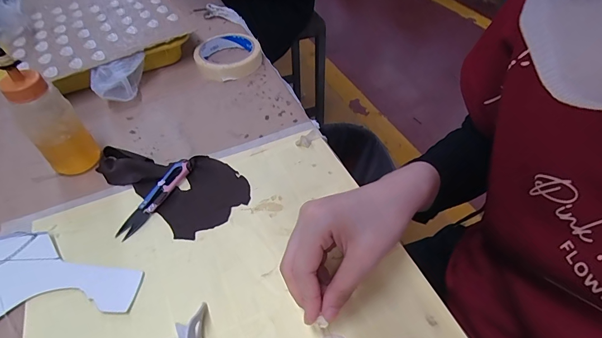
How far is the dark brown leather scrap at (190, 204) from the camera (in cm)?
37.2
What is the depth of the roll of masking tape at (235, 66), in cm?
52.5
